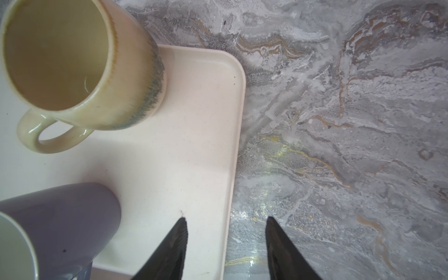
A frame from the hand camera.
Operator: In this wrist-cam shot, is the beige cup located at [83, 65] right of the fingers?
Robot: No
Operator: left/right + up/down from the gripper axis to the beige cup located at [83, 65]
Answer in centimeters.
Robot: You'd move 13.6 centimeters to the left and 7.7 centimeters up.
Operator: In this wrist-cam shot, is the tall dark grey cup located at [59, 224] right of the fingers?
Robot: No
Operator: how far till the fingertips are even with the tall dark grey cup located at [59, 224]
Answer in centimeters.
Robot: Roughly 2.6 centimeters ahead of the tips.
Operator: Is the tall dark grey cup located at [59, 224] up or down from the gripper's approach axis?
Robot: Shift down.
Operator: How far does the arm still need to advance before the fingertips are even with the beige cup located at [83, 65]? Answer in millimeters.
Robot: Something like 105 millimeters.
